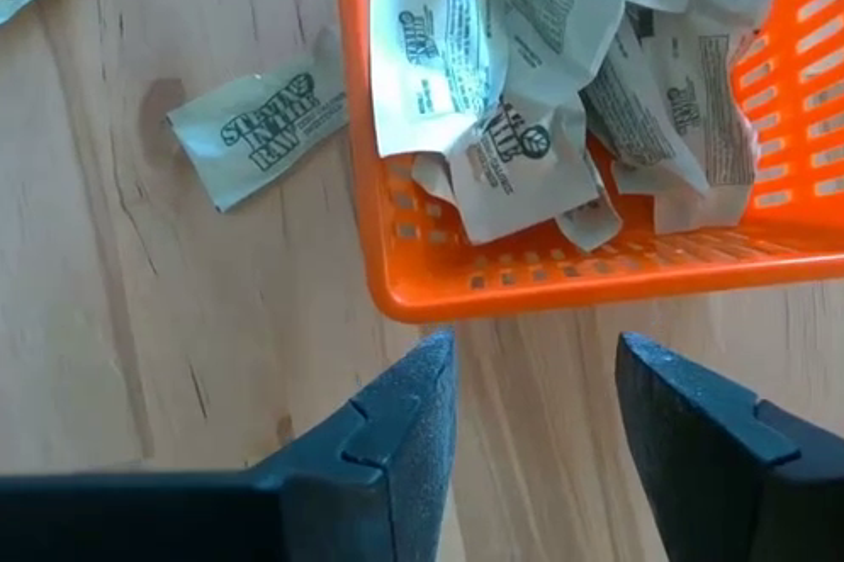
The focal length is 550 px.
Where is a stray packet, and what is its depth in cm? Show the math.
Location: (247, 129)
Edge pixels: (251, 77), (297, 159)
Apparent span = sqrt((297 - 251)^2 + (159 - 77)^2) = 94 px
Physical span: about 2.9 cm
Depth = focal length * physical span / apparent span = 550 * 2.9 / 94 = 17.0 cm
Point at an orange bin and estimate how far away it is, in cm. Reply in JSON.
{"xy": [834, 223], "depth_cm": 12.8}
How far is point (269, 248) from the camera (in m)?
0.172
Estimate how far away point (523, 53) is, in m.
0.132
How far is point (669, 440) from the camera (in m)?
0.081
